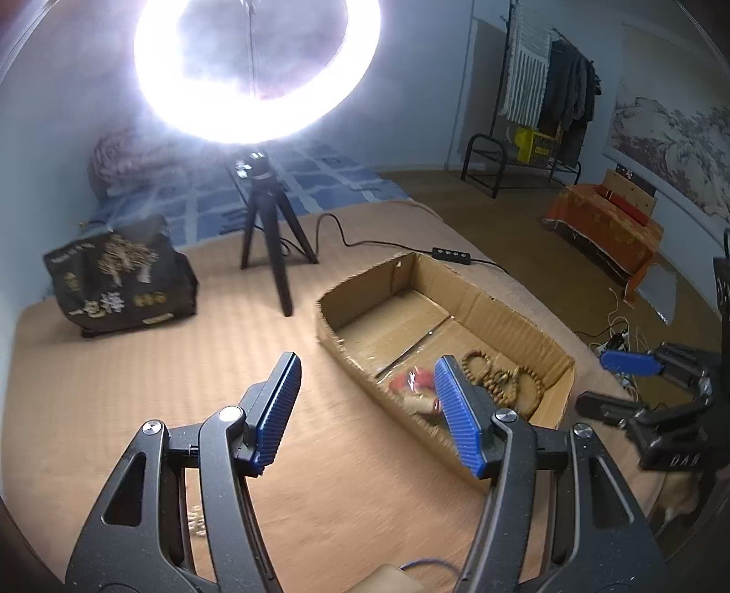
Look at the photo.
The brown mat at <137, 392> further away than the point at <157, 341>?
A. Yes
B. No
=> B.
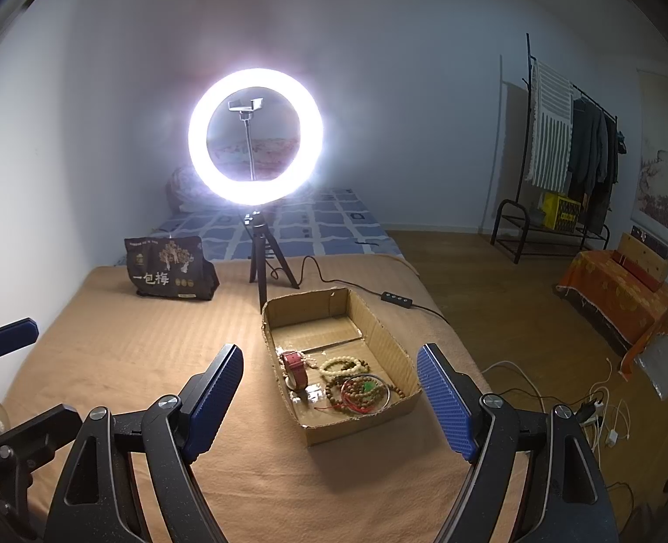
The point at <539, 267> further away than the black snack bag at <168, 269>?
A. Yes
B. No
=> A.
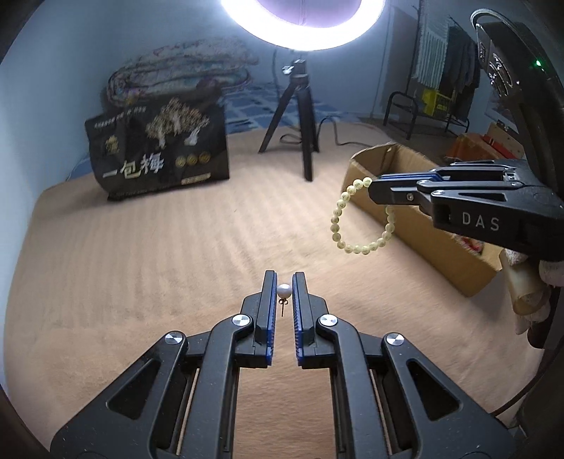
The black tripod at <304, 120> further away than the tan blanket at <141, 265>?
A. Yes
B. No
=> A.
